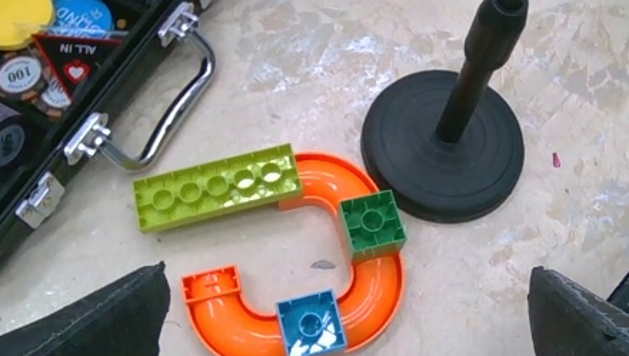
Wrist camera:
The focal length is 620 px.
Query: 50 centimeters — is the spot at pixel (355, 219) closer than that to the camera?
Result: Yes
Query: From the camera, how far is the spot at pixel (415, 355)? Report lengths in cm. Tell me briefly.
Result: The camera is 36 centimeters from the spot at pixel (415, 355).
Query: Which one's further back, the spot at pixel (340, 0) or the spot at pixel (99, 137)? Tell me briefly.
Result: The spot at pixel (340, 0) is the more distant one.
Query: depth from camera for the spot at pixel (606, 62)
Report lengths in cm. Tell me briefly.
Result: The spot at pixel (606, 62) sits about 45 centimeters away.
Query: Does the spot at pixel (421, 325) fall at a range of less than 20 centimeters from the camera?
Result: No
